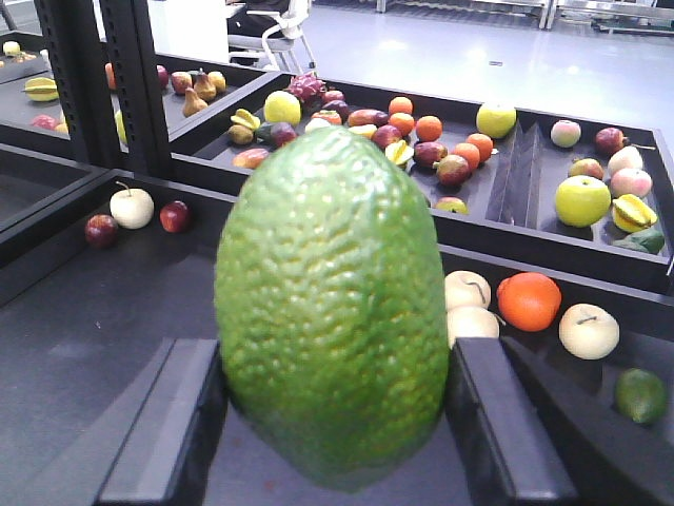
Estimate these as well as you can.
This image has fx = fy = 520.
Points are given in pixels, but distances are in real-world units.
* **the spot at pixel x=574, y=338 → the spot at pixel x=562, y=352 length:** 49 mm
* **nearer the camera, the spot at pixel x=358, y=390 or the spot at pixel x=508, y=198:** the spot at pixel x=358, y=390
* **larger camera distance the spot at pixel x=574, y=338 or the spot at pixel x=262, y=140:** the spot at pixel x=262, y=140
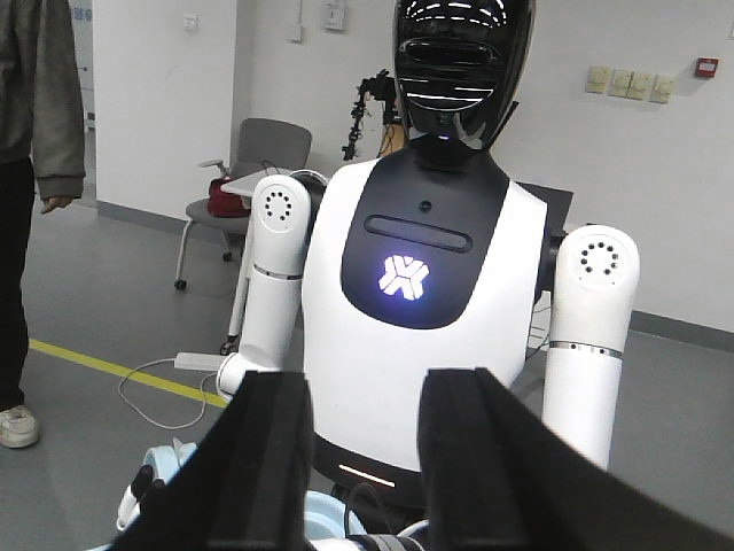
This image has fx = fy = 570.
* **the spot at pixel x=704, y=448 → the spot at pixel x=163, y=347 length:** 2400 mm
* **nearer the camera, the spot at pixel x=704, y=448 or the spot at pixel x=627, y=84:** the spot at pixel x=704, y=448
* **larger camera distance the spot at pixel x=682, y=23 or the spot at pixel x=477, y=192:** the spot at pixel x=682, y=23
